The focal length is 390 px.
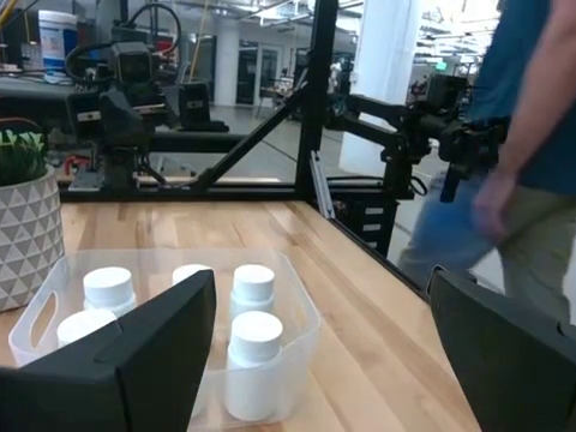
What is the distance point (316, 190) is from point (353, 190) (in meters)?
0.29

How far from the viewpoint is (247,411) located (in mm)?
291

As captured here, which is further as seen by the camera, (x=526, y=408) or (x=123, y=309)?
(x=123, y=309)

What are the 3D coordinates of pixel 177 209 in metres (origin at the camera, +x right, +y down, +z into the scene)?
(-0.206, -0.012, 0.721)

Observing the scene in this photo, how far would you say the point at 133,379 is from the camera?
6.2 centimetres

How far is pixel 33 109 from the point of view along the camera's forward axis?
2.934 feet

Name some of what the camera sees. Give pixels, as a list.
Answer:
- person [552,132]

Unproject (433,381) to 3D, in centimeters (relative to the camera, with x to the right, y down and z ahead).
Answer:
(13.4, 15.2, 35.3)

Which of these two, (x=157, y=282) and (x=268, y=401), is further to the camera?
(x=157, y=282)

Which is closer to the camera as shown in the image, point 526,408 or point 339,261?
point 526,408

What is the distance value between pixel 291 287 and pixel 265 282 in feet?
0.20

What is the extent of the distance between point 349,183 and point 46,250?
2.876ft

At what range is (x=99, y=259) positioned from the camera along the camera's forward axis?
378 mm

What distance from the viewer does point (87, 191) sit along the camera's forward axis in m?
0.71

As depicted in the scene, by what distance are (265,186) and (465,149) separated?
455 millimetres

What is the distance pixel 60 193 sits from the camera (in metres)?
0.70

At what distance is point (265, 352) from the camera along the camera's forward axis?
28.7cm

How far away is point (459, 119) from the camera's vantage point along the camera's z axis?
915 mm
